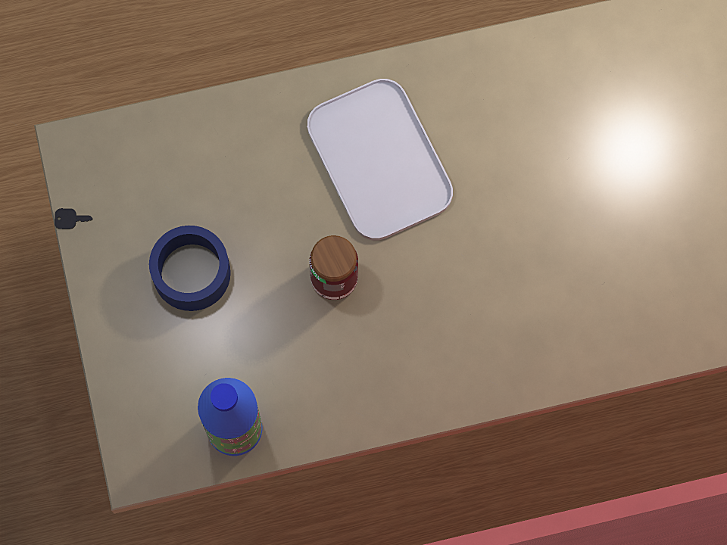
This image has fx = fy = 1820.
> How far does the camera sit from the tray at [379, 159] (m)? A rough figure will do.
2.3 m
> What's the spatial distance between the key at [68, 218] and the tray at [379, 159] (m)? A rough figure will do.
0.4 m
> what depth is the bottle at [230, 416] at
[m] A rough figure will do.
2.1 m
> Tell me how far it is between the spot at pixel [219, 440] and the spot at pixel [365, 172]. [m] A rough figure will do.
0.4 m
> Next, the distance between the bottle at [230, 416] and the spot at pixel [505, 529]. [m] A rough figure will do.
0.4 m
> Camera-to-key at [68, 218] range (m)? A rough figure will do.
2.3 m
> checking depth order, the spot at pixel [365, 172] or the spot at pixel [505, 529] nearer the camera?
the spot at pixel [505, 529]
